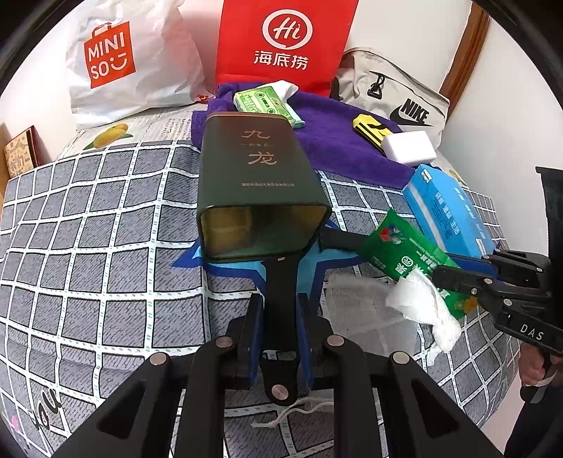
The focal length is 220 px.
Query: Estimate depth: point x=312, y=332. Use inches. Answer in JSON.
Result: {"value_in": 3.3}
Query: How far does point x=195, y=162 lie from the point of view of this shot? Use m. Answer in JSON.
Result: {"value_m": 0.202}
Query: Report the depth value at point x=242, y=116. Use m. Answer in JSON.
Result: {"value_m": 0.170}
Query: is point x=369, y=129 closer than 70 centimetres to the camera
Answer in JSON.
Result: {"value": true}
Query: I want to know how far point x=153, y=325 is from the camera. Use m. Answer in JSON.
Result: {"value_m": 0.111}
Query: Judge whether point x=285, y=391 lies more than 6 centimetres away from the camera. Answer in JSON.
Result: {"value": true}
